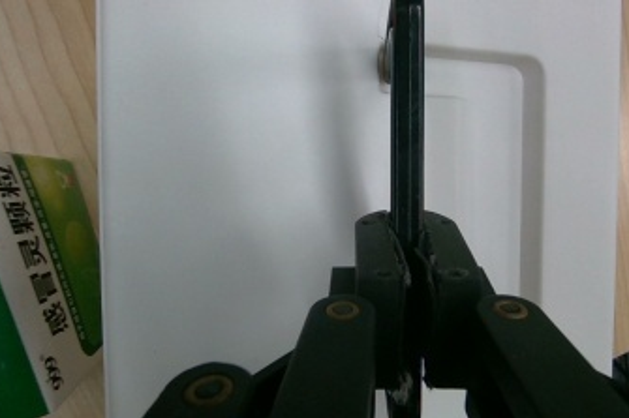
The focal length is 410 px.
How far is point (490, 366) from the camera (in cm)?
6.6
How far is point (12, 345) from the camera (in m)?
0.123
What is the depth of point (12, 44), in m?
0.176
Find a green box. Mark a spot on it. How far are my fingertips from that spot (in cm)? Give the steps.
Where the fingertips would meet: at (401, 248), depth: about 11.2 cm
Green box: at (36, 300), depth: about 13.4 cm
Ahead = object depth - fingertip depth = 13.4 - 11.2 = 2.2 cm
Right of the fingertips: about -11.9 cm
Down from the fingertips: about 1.9 cm
Distance = sqrt(ahead^2 + right^2 + down^2) = sqrt(2.2^2 + (-11.9)^2 + 1.9^2) = 12.2 cm
